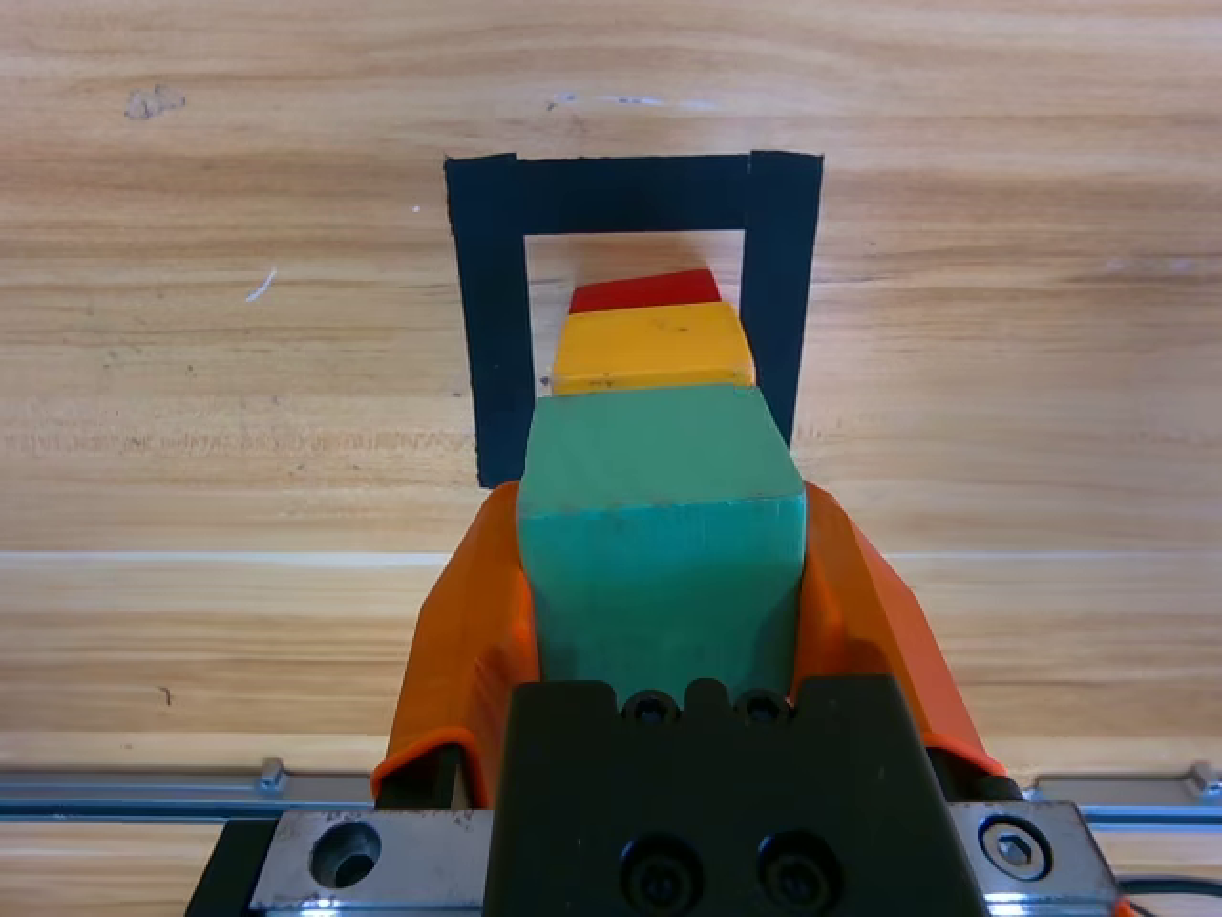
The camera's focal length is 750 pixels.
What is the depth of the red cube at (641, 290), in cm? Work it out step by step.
Actual size ~ 4.0 cm
Edge pixels: (574, 296), (717, 284)
Size in pixels = sqrt((717 - 574)**2 + (296 - 284)**2) = 144 px
Distance = focal length * actual size / size in pixels = 750 * 4.0 / 144 = 20.8 cm
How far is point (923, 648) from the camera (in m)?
0.10
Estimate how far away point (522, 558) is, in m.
0.11
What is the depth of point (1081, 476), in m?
0.25
